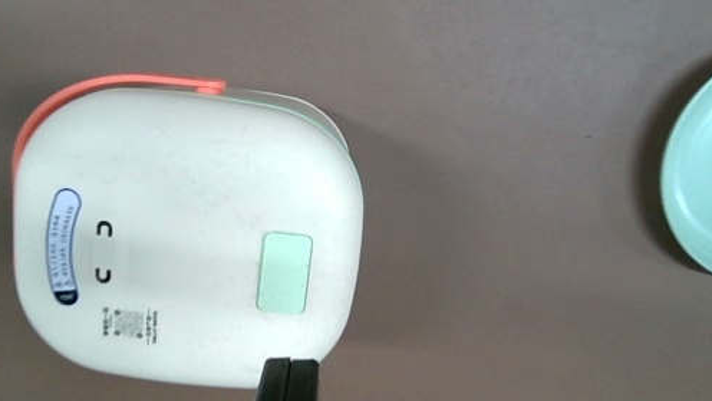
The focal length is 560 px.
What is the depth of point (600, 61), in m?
0.438
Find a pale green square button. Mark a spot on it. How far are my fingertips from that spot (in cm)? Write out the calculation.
Where the fingertips would meet: pixel (296, 375), depth ≈ 15.5 cm
Pale green square button: pixel (284, 272), depth ≈ 28.5 cm
Forward = object depth - fingertip depth = 28.5 - 15.5 = 13.0 cm
Right of the fingertips ≈ -1.4 cm
Down from the fingertips ≈ -0.8 cm
Total distance = √(forward² + right² + down²) = √(13.0² + (-1.4)² + (-0.8)²) = 13.1 cm
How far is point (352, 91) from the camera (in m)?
0.444
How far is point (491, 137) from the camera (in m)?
0.451
